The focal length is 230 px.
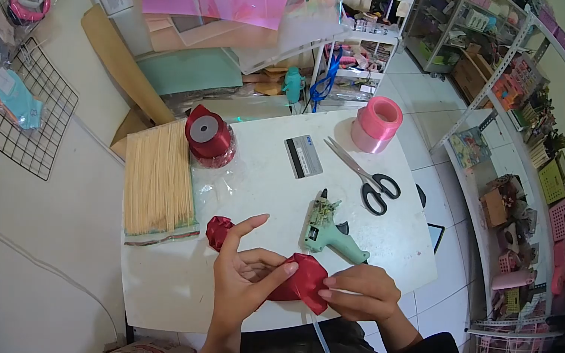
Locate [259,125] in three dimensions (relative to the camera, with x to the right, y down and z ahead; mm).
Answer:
(-46, -102, 454)

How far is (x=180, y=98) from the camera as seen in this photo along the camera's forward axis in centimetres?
124.0

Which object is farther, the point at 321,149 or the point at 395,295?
the point at 321,149

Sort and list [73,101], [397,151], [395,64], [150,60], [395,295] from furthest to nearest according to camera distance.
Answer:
[395,64], [150,60], [73,101], [397,151], [395,295]

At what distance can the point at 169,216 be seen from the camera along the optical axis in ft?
1.17

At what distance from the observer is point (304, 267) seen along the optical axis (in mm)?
222

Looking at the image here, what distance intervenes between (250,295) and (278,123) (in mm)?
340

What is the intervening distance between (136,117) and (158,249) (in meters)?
0.95

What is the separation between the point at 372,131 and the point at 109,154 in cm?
103.5

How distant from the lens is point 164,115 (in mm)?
1023

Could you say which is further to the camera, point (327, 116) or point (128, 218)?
point (327, 116)

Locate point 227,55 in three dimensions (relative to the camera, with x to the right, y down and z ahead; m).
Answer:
(-0.245, -0.539, 0.907)

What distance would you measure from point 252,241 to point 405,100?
4.878 feet

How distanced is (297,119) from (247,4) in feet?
1.80

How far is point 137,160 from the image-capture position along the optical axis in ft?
1.26

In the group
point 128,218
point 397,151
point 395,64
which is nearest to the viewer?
point 128,218

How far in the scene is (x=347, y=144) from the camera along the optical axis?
0.44m

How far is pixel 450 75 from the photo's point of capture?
4.680 ft

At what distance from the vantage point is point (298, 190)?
0.41 meters

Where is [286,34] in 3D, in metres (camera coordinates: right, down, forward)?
(0.021, -0.580, 0.818)

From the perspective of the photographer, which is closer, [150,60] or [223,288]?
[223,288]

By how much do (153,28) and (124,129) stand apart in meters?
0.49

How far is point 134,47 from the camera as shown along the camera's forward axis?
752mm
